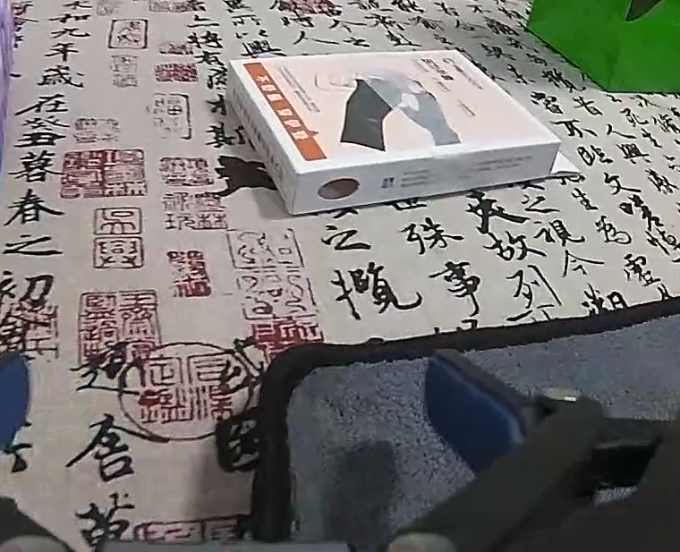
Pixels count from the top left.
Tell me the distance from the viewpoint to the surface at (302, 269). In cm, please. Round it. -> 24
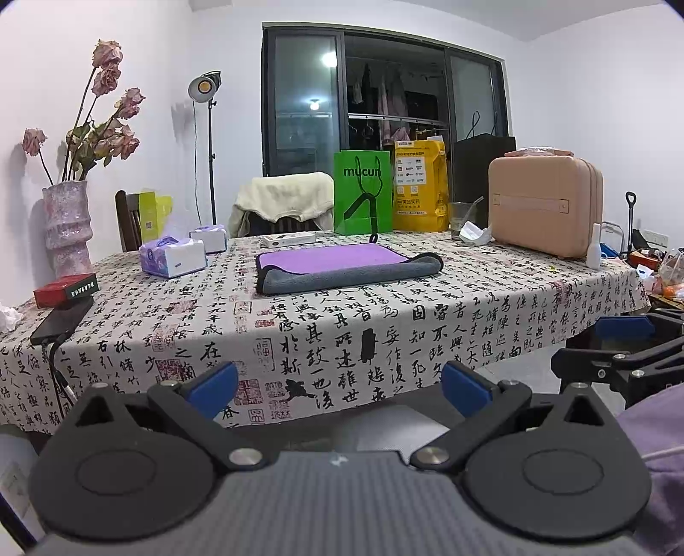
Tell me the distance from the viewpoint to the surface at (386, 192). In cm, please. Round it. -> 101
